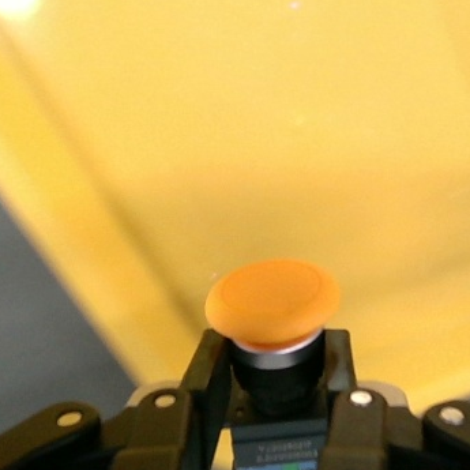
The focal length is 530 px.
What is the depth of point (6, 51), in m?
0.242
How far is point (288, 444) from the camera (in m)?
0.146
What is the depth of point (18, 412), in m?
0.318
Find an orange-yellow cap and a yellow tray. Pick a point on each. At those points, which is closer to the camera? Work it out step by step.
Orange-yellow cap: at (273, 303), depth ≈ 15.2 cm
Yellow tray: at (206, 63), depth ≈ 24.8 cm
Depths: 15.2 < 24.8
Answer: orange-yellow cap
